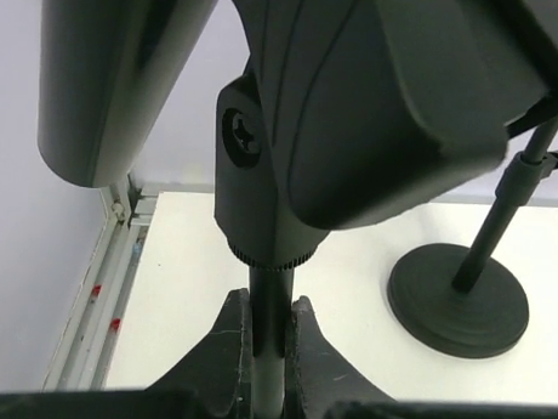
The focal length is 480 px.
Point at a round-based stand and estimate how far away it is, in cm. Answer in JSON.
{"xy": [480, 323], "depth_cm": 36.9}
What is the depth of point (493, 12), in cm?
6.1
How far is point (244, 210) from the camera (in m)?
0.10
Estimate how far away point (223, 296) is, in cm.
40.0
